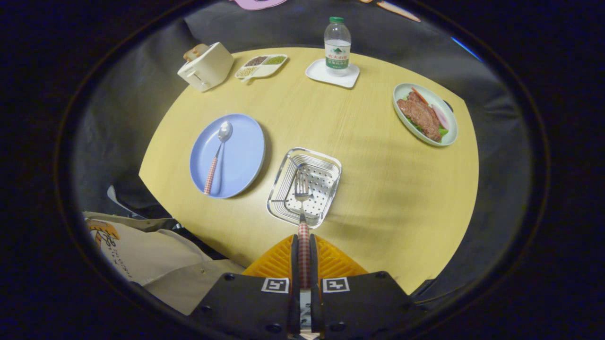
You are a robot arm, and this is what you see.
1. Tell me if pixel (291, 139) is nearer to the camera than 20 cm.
nope
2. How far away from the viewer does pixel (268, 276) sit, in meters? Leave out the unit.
0.075
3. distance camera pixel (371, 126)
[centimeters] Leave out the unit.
30.2
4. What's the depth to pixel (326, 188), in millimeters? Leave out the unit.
286
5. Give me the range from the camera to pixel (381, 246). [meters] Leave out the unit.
0.260
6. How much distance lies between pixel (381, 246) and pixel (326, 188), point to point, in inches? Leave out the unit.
7.2
